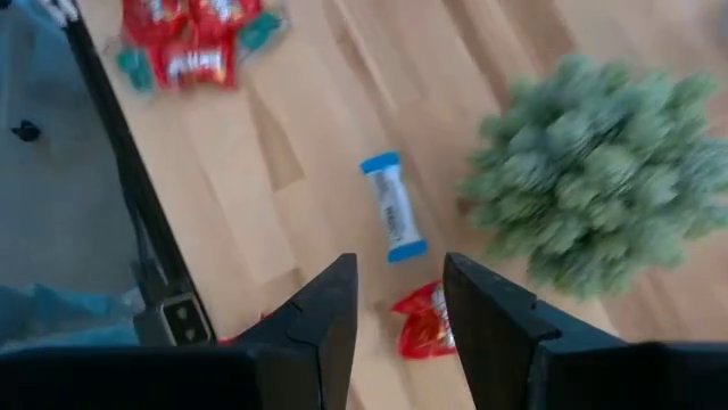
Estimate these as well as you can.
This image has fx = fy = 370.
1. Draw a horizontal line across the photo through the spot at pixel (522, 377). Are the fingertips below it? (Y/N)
N.
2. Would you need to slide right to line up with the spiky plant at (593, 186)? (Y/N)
Y.
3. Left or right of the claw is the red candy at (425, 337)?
right
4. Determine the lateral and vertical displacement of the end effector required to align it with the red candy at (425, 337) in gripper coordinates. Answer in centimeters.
right by 3.4, then down by 15.2
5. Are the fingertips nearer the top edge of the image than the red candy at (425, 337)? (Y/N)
Y.
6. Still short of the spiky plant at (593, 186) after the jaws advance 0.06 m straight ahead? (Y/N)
Y.
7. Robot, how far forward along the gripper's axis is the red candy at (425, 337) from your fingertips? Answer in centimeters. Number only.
14.8
